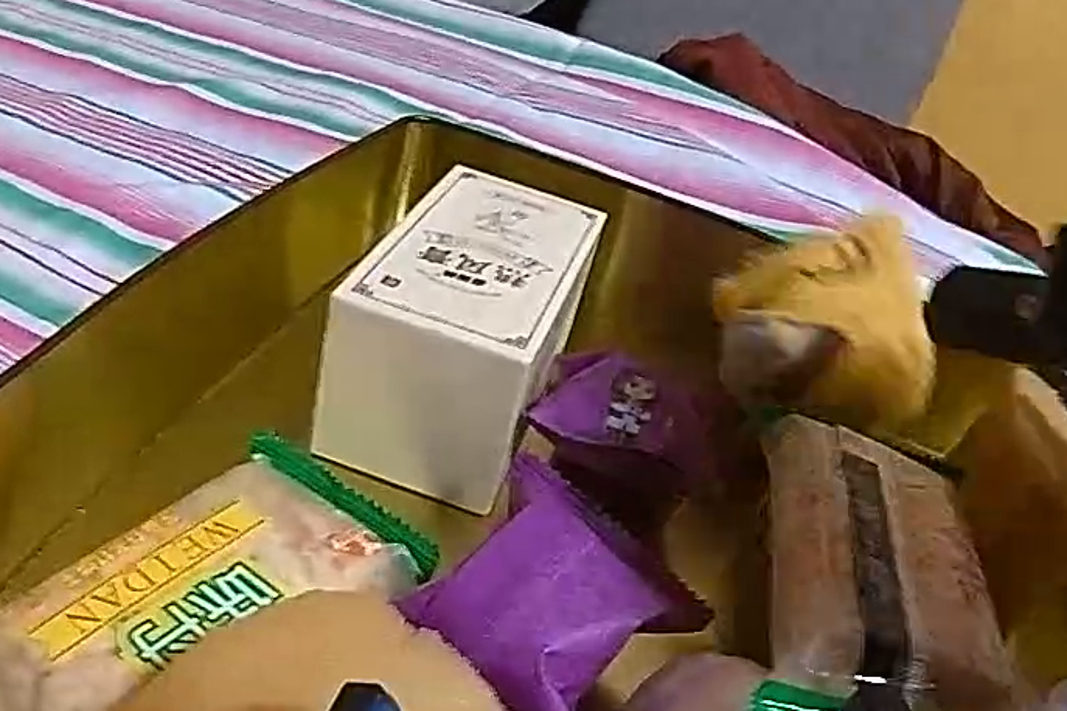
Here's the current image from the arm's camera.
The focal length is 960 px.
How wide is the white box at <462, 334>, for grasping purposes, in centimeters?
About 5.4 centimeters, judging by the image.
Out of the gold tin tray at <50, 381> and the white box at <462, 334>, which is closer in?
Going with the gold tin tray.
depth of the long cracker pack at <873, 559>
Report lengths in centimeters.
Looks like 19.2 centimeters.
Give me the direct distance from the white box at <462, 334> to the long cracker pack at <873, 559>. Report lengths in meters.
My estimate is 0.105 meters.
